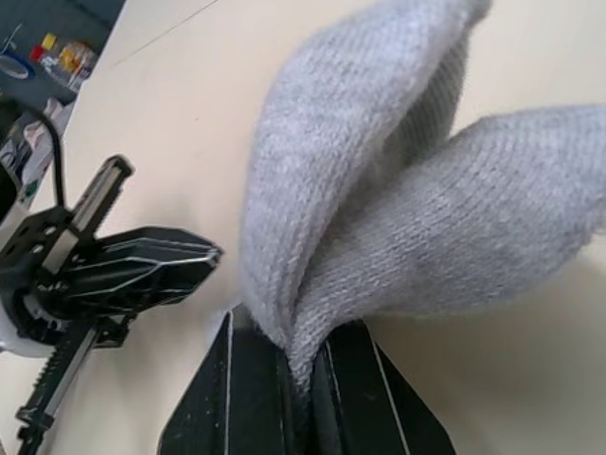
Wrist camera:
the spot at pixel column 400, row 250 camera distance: 0.071 metres
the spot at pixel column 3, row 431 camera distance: 0.386 metres
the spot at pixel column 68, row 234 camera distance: 0.220 metres
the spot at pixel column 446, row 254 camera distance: 0.070 metres
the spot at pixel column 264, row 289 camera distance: 0.070 metres
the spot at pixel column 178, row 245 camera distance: 0.197 metres
